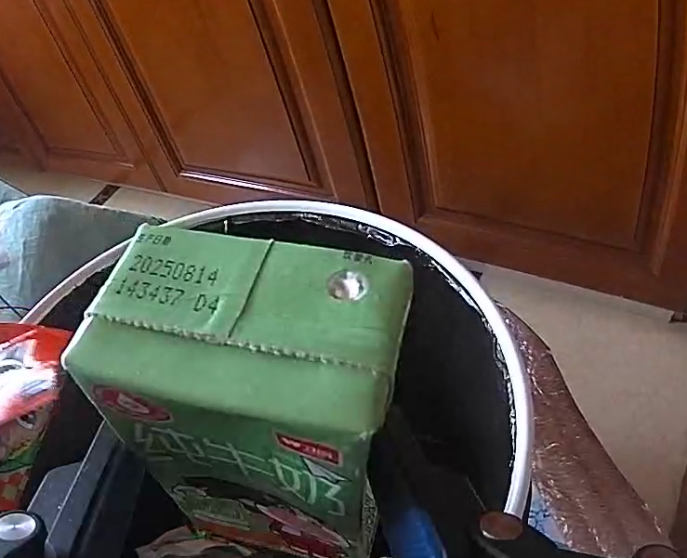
Estimate the camera's range to pixel (15, 73).
approx. 97.2 cm
The green milk carton @ (257, 368) is how far from the camera?
approx. 7.8 cm
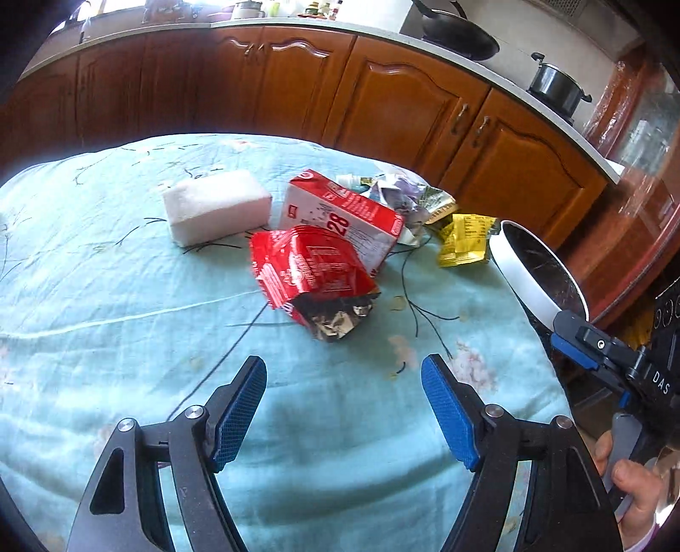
Estimate the camera's range to the white foam block @ (216, 208).
approx. 17.1 cm
The torn red snack bag @ (313, 271) is how far from the camera?
approx. 13.3 cm
